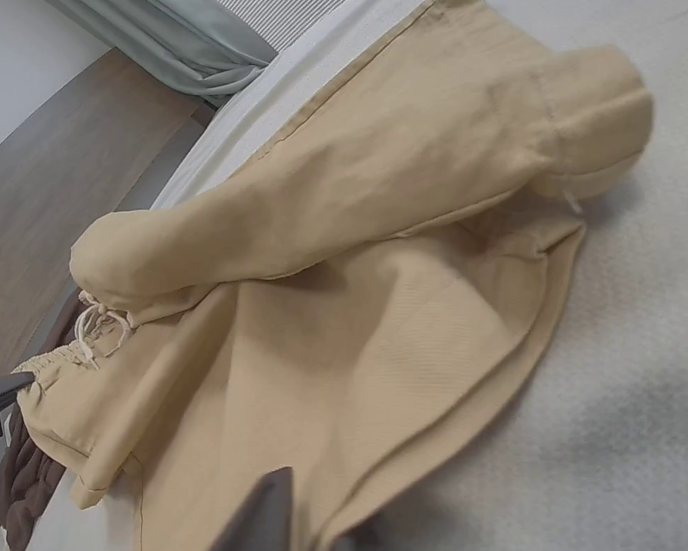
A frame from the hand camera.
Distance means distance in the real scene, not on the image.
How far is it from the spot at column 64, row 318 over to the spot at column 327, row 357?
Around 50 cm.
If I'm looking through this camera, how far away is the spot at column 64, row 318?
43 cm from the camera.
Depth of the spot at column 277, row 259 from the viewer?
Close to 11 cm.
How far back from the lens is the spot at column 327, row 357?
11 cm or so.
